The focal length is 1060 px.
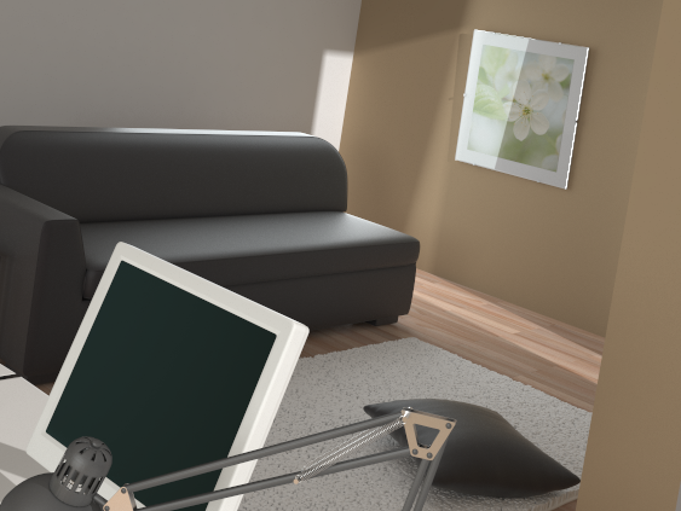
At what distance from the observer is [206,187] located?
521cm

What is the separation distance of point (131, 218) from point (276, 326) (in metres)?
3.38

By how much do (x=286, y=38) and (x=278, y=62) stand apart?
0.53 ft

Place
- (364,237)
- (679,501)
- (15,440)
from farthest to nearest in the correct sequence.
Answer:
(364,237) > (679,501) > (15,440)

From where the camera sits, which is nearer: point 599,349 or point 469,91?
point 599,349

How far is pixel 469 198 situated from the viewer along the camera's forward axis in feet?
21.5

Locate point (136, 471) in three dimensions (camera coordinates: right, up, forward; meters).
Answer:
(-0.31, -0.33, 1.72)

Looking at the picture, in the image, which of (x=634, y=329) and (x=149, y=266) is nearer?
(x=149, y=266)

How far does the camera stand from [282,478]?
132 cm

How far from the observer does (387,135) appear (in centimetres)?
698

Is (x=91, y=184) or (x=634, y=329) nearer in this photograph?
(x=634, y=329)

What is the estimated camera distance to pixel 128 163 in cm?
492

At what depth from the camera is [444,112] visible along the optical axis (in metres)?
6.64

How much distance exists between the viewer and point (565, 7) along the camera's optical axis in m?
5.97

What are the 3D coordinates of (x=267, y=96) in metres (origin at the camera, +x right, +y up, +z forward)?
(-0.46, 1.01, 6.70)

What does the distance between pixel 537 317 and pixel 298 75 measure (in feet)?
7.08

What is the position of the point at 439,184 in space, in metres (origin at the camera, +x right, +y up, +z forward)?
(0.62, 0.45, 6.71)

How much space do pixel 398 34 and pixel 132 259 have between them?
17.2ft

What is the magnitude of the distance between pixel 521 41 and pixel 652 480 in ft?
12.9

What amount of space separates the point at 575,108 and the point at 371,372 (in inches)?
84.2

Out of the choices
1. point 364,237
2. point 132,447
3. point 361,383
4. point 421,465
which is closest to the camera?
point 421,465

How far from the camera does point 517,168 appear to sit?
20.5 ft

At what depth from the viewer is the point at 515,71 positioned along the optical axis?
6.20m
